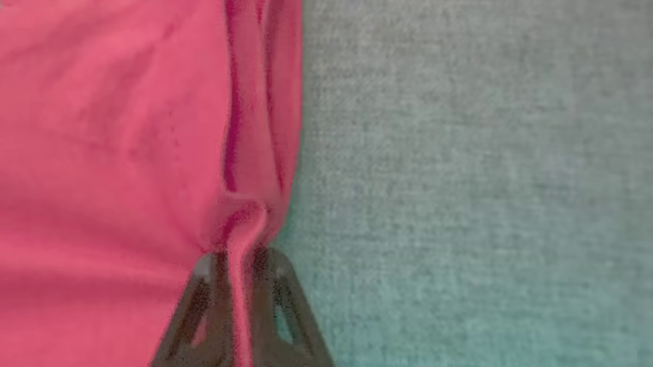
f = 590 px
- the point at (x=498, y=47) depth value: 121 mm
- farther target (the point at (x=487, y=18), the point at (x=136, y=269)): the point at (x=487, y=18)
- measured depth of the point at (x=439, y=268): 104 mm
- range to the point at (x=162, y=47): 108 mm
